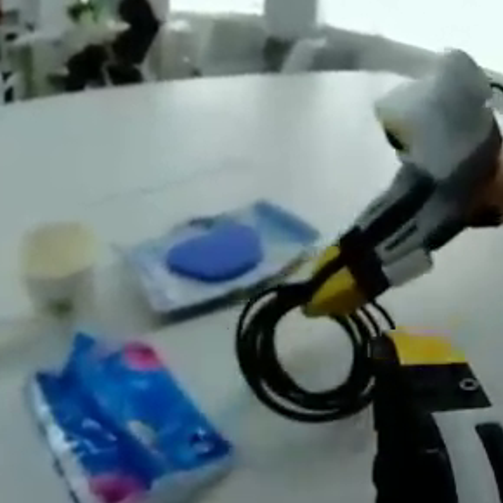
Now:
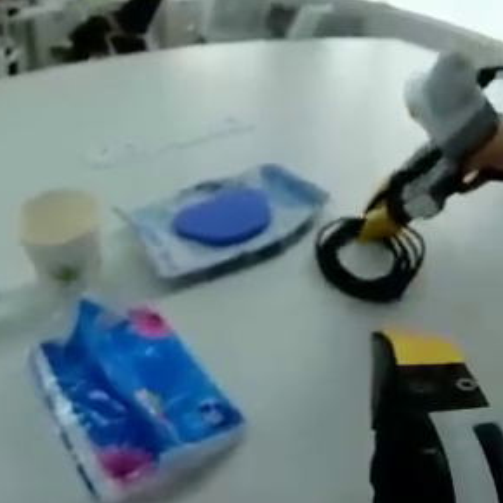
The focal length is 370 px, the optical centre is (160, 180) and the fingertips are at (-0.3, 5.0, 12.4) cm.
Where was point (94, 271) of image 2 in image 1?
[89, 304]
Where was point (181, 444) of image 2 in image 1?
[172, 472]
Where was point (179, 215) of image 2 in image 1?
[172, 251]
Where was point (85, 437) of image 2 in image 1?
[78, 465]
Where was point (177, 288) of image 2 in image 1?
[169, 323]
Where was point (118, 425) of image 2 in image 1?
[110, 454]
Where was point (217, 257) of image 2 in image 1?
[209, 293]
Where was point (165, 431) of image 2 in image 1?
[156, 460]
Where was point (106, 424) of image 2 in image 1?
[98, 452]
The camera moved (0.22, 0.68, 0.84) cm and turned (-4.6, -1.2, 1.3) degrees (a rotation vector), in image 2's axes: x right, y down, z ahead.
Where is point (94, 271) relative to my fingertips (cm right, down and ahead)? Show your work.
Match in image 1: (89, 304)
Lens distortion: small
Without the rotation = (89, 304) rotated by (4.6, 1.2, -1.3) degrees = (101, 273)
Parallax in x = 101 - 94 = 7 px, too small to triangulate
Estimated depth: about 28.3 cm
Right of the camera: about -5.2 cm
Down from the camera: about 7.2 cm
From the fingertips = (right, down, depth) - fingertips = (-5.2, 7.2, 28.3) - (-0.3, 5.0, 12.4) = (-4.9, 2.2, 15.9) cm
Between the fingers? no
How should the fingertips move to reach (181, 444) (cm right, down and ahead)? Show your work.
Match in image 1: (172, 472)
Lens distortion: too large to triangulate
Estimated depth: about 16.6 cm
Right of the camera: about 1.1 cm
Down from the camera: about 14.6 cm
From the fingertips = (right, down, depth) - fingertips = (1.1, 14.6, 16.6) - (-0.3, 5.0, 12.4) = (1.4, 9.6, 4.2) cm
Between the fingers? no
